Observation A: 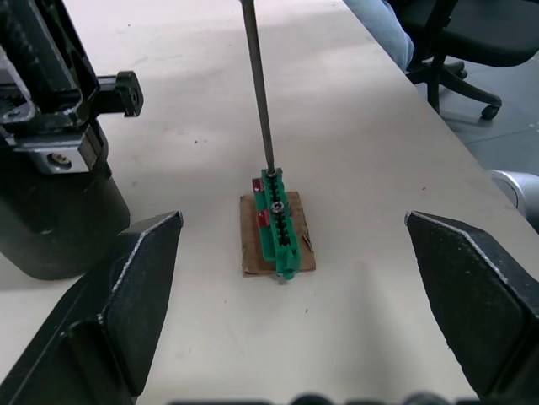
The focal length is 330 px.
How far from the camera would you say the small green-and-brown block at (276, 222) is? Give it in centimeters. Looks like 12.9 cm.
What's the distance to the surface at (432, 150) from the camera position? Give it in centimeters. Close to 17.8 cm.
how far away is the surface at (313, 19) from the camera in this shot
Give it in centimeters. Close to 30.5 cm.
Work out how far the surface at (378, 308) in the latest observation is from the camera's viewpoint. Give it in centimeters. Maybe 12.0 cm.
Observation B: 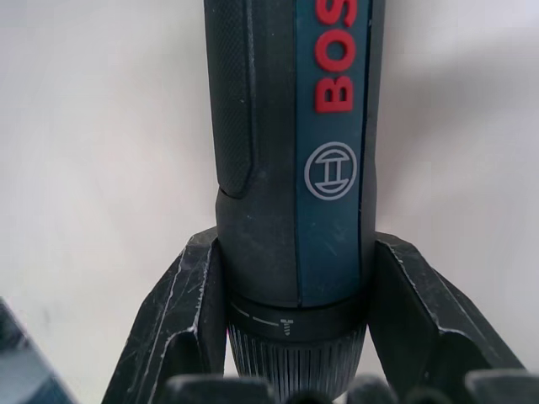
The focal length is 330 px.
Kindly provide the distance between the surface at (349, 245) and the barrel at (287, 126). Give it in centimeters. I'd say 2.9 cm.
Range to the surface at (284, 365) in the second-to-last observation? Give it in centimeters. 10.8 cm, roughly.
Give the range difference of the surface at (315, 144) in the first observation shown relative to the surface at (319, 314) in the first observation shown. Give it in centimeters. My estimate is 6.3 cm.
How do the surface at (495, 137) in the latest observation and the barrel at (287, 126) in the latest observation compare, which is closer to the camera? Looks like the barrel at (287, 126) in the latest observation.
